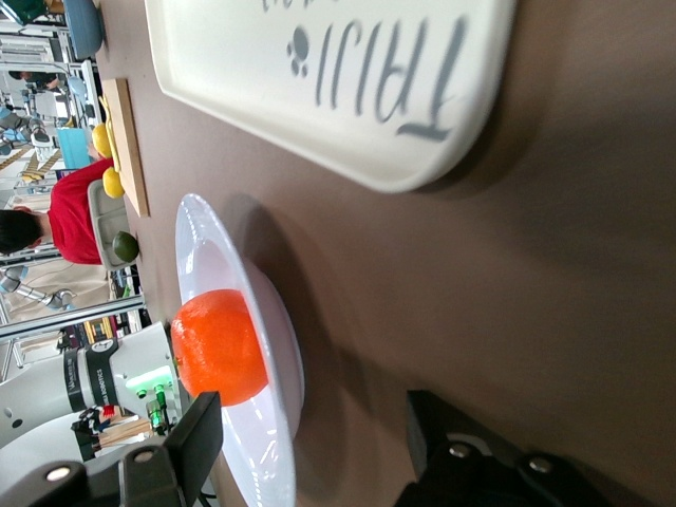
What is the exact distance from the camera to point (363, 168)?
136 millimetres

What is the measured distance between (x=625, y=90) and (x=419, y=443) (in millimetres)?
106

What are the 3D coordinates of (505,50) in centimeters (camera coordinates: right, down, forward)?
(3.8, -4.7, 9.3)

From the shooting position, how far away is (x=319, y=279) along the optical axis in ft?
0.67

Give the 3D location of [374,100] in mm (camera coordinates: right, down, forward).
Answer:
(11, -51, 135)

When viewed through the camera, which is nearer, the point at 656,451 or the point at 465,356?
the point at 656,451

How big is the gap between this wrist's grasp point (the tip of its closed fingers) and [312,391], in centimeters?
7.8

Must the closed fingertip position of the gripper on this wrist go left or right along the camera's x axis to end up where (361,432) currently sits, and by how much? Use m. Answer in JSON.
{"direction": "right", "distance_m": 0.021}

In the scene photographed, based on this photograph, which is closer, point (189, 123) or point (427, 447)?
point (427, 447)

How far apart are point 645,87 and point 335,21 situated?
4.19 inches

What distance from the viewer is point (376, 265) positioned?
0.16 meters

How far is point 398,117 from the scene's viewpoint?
0.13 meters

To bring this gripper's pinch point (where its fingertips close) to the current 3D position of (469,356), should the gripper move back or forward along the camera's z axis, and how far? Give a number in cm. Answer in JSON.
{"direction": "back", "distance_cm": 3.9}

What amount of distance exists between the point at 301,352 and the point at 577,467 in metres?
0.16

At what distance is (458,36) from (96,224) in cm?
194.2

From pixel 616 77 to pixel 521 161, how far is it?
2.5 centimetres

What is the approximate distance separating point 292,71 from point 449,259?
0.11 metres

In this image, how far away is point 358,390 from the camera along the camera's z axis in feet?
0.62

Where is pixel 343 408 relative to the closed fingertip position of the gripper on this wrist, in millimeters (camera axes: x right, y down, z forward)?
(12, 18, 44)

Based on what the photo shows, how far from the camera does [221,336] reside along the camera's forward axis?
0.755 ft

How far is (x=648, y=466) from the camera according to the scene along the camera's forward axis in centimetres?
8.6

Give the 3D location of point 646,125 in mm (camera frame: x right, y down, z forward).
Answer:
(57, -24, 75)

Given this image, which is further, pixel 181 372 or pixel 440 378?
pixel 181 372

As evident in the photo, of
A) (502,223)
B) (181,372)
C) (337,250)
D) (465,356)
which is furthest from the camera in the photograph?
(181,372)

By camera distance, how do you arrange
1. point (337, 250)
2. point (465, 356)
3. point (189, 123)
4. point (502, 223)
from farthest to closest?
point (189, 123) → point (337, 250) → point (465, 356) → point (502, 223)

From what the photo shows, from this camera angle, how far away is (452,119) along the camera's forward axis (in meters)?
0.11

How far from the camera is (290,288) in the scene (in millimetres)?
236
